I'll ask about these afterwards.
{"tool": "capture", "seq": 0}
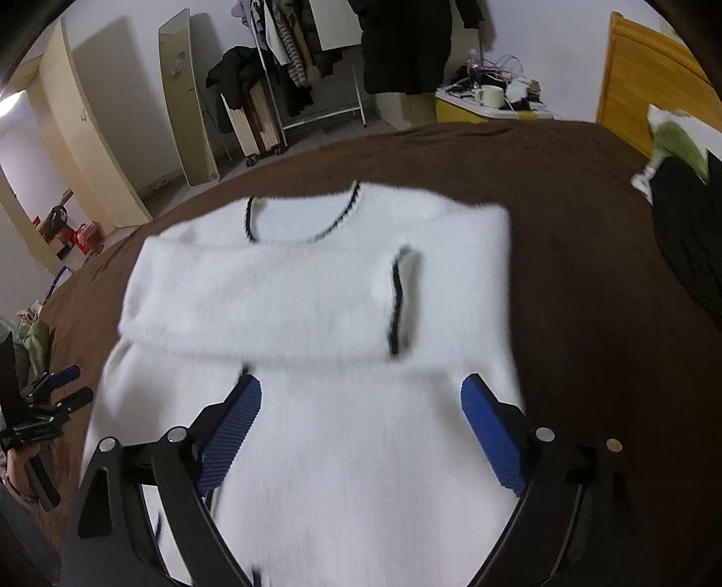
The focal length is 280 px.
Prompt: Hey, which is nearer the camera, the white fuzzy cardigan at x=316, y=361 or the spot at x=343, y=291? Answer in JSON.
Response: {"result": "white fuzzy cardigan at x=316, y=361"}

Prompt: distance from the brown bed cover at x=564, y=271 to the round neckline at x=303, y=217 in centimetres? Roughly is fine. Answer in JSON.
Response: {"result_cm": 35}

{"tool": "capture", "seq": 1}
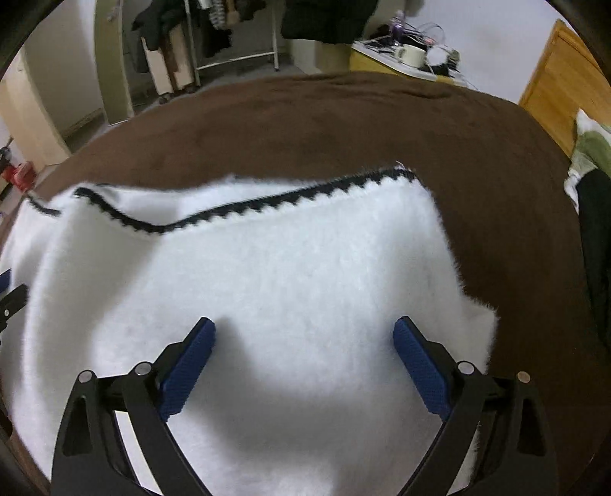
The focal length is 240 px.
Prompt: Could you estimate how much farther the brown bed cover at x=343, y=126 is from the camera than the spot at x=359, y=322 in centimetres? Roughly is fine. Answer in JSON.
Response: {"result_cm": 11}

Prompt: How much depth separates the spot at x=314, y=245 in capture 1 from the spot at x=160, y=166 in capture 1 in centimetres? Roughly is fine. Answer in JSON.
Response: {"result_cm": 5}

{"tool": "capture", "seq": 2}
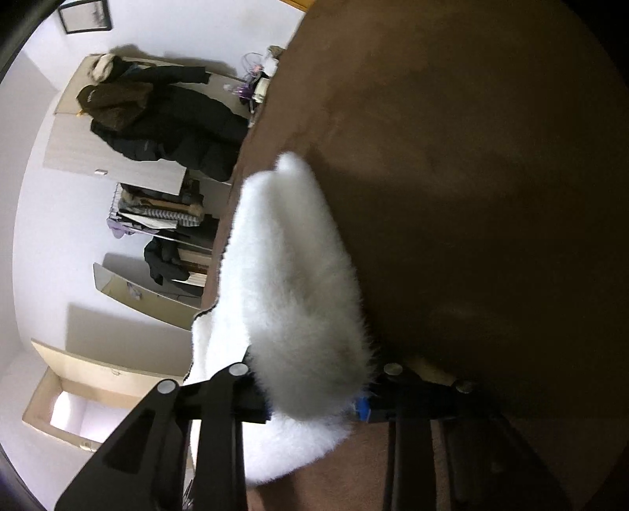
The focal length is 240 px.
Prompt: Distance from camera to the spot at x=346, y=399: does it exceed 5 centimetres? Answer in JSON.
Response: {"result": true}

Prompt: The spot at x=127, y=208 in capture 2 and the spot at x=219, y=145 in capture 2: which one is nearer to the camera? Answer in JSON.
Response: {"result": "spot at x=219, y=145 in capture 2"}

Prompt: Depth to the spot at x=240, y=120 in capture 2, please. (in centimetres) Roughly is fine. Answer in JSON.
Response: {"result_cm": 126}

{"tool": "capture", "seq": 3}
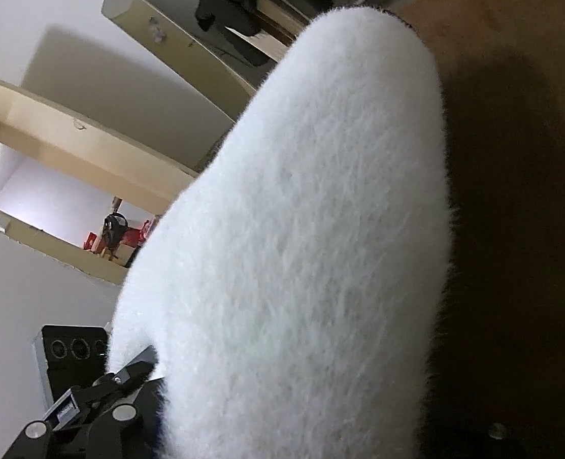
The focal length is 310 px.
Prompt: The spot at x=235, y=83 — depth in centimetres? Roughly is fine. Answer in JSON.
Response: {"result_cm": 187}

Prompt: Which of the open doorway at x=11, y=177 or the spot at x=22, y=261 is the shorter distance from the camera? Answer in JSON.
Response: {"result": "spot at x=22, y=261"}

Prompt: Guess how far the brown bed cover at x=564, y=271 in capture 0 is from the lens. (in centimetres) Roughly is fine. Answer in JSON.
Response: {"result_cm": 26}

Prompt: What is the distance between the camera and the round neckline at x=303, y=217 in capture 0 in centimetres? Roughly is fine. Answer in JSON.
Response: {"result_cm": 37}

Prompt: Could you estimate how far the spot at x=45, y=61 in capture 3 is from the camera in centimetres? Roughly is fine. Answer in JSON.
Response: {"result_cm": 161}

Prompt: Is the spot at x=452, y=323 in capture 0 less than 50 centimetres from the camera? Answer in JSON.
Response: {"result": true}

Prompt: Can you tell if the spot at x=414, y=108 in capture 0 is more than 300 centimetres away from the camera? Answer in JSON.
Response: {"result": false}

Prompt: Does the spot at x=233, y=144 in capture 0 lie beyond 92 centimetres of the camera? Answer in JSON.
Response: {"result": true}

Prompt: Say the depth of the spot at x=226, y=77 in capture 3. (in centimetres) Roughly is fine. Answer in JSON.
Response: {"result_cm": 185}

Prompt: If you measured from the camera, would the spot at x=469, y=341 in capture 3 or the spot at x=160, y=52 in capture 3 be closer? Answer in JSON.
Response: {"result": "spot at x=469, y=341 in capture 3"}

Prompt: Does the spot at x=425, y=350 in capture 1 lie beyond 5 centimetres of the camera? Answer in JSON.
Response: {"result": true}

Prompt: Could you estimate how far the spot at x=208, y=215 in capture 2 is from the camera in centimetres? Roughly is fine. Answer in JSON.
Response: {"result_cm": 205}

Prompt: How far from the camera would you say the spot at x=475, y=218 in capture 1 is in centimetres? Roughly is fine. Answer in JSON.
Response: {"result_cm": 19}

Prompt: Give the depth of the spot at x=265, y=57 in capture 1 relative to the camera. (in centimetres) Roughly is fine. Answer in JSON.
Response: {"result_cm": 135}

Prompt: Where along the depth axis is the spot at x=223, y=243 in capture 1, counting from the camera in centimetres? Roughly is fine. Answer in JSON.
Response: {"result_cm": 16}

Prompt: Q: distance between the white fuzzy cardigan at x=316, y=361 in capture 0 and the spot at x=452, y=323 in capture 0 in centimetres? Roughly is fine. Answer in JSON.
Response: {"result_cm": 13}

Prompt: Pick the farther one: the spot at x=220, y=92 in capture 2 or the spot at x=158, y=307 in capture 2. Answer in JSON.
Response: {"result": "spot at x=158, y=307 in capture 2"}

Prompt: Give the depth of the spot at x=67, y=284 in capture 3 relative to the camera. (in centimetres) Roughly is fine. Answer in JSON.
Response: {"result_cm": 156}

